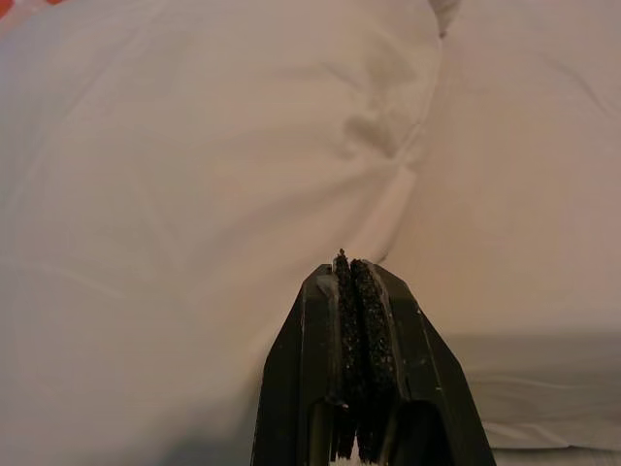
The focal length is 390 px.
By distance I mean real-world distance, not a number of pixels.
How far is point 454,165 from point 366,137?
0.628ft

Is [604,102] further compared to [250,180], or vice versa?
[604,102]

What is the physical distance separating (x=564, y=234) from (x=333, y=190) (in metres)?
0.245

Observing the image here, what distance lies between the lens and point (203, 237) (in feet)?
0.518

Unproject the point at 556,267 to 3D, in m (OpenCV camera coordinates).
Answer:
(0.200, 0.033, 0.317)

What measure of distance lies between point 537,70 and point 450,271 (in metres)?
0.326

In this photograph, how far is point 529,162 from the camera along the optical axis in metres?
0.387

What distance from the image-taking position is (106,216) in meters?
0.162

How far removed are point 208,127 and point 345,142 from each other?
0.074 m

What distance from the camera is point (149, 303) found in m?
0.142

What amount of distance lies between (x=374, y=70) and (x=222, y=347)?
20.5 centimetres

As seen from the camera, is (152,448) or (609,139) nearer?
(152,448)

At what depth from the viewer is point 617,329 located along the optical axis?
0.946 feet

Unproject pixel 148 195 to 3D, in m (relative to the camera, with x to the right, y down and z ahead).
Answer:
(-0.068, -0.013, 0.167)

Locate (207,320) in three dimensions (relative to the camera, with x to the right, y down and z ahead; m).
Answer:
(-0.036, 0.033, 0.139)

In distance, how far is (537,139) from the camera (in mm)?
407

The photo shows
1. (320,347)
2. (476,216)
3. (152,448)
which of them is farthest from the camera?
(476,216)

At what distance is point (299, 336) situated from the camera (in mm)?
77

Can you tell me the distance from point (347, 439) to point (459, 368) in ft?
0.082

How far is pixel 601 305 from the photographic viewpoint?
0.977 feet

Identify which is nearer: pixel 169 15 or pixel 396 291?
pixel 396 291

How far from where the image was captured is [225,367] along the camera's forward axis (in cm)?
13.3

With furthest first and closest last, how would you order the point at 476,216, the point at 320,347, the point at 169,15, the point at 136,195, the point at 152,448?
the point at 476,216 > the point at 169,15 > the point at 136,195 > the point at 152,448 > the point at 320,347
